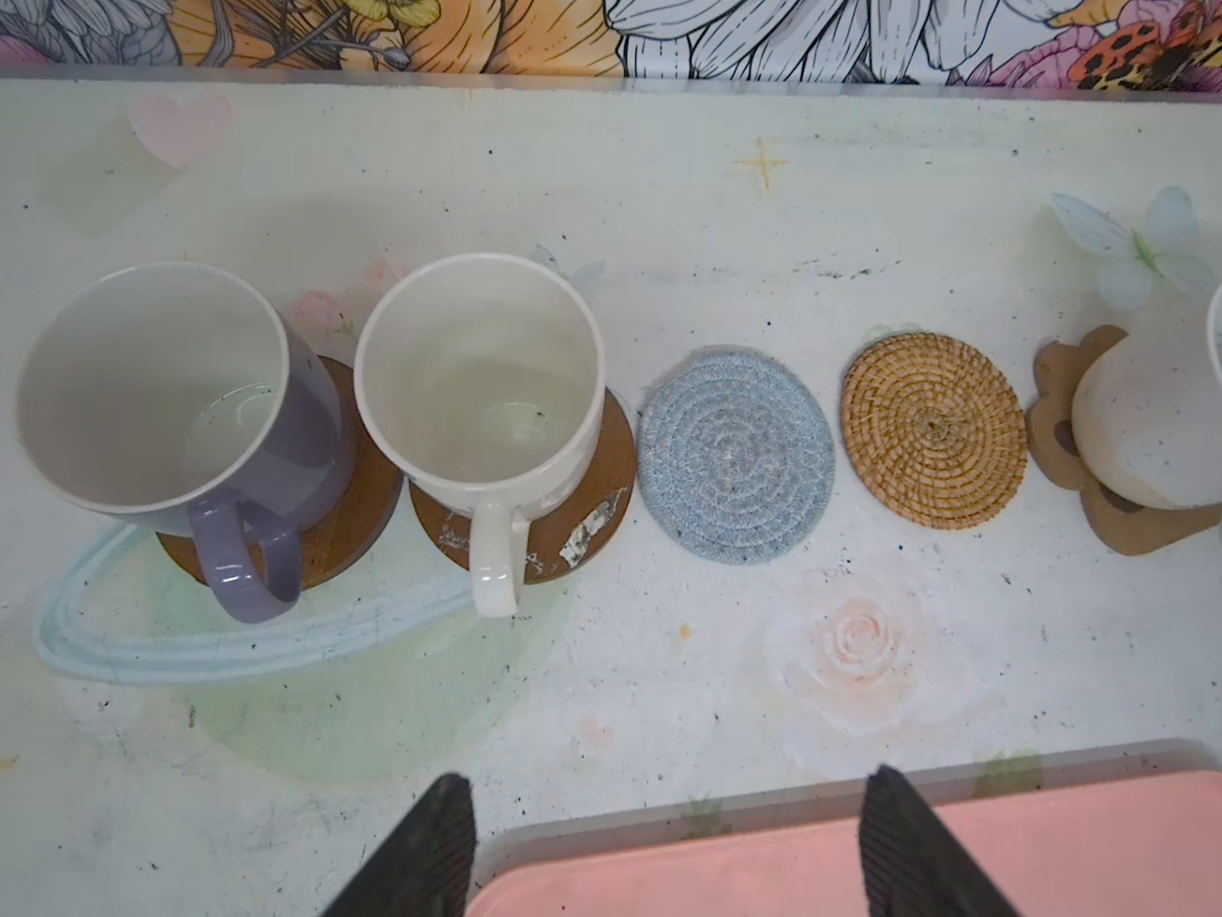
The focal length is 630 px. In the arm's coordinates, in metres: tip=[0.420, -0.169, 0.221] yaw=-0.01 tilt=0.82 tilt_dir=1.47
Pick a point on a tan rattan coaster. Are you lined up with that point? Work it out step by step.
Tan rattan coaster: at (933, 419)
Where the gripper would land if it went straight down: (616, 740)
Gap right in the picture ≈ 0.171 m
Gap up in the picture ≈ 0.151 m
Picture right, in the arm's axes = (cos(yaw), sin(yaw)) = (cos(-0.01), sin(-0.01)) = (1.000, -0.010)
Picture up, in the arm's axes = (-sin(yaw), cos(yaw)) = (0.010, 1.000)
Move = gap right × picture right + gap up × picture up = 0.171 × (1.000, -0.010) + 0.151 × (0.010, 1.000) = (0.173, 0.149) m
New position = tip + move = (0.420, -0.169) + (0.173, 0.149) = (0.593, -0.020) m
Distance to move = √(0.173² + 0.149²) = 0.228 m
Lined up (within 0.02 m)? 0.228 ≥ 0.02, so no
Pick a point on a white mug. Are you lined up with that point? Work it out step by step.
White mug: at (1177, 415)
Where the gripper would land if it went straight down: (616, 740)
Gap right in the picture ≈ 0.242 m
Gap up in the picture ≈ 0.125 m
Picture right, in the arm's axes = (cos(yaw), sin(yaw)) = (cos(-0.01), sin(-0.01)) = (1.000, -0.010)
Picture up, in the arm's axes = (-sin(yaw), cos(yaw)) = (0.010, 1.000)
Move = gap right × picture right + gap up × picture up = 0.242 × (1.000, -0.010) + 0.125 × (0.010, 1.000) = (0.243, 0.123) m
New position = tip + move = (0.420, -0.169) + (0.243, 0.123) = (0.663, -0.046) m
Distance to move = √(0.243² + 0.123²) = 0.272 m
Lined up (within 0.02 m)? 0.272 ≥ 0.02, so no
